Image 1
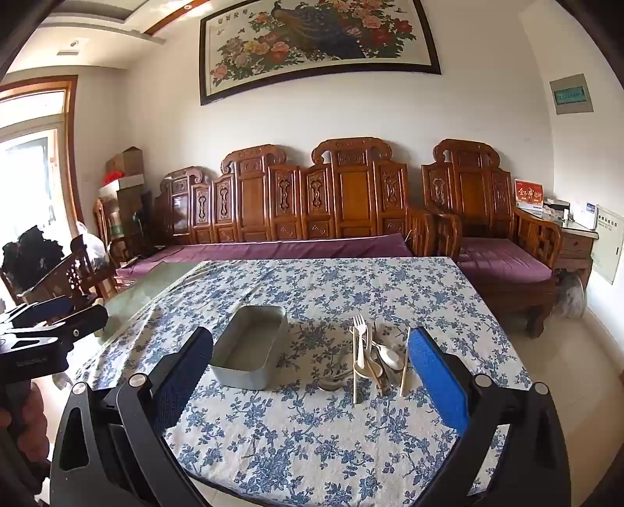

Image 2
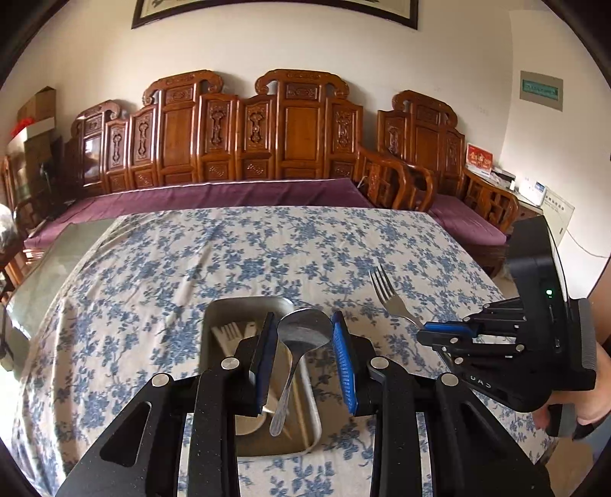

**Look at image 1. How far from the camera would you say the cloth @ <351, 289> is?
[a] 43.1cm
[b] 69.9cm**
[b]

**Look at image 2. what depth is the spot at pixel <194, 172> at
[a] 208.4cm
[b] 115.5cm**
[b]

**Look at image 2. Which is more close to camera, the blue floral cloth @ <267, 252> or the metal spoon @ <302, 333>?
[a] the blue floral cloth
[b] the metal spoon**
[b]

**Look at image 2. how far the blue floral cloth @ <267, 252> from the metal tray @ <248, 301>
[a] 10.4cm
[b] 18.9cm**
[b]

